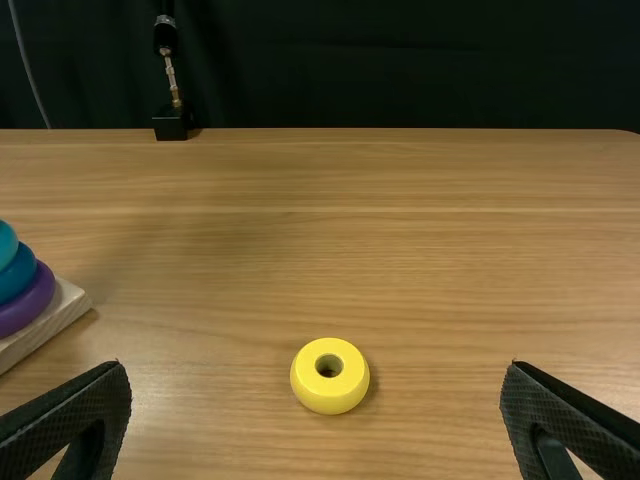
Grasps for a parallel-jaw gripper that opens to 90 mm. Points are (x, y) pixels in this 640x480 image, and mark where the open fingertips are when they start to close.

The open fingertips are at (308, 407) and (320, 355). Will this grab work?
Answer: No

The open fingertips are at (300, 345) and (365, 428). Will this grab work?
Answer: Yes

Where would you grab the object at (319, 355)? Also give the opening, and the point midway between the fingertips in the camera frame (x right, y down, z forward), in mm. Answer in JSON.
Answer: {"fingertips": [[274, 380], [384, 385]], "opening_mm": 70, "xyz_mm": [10, 90, 247]}

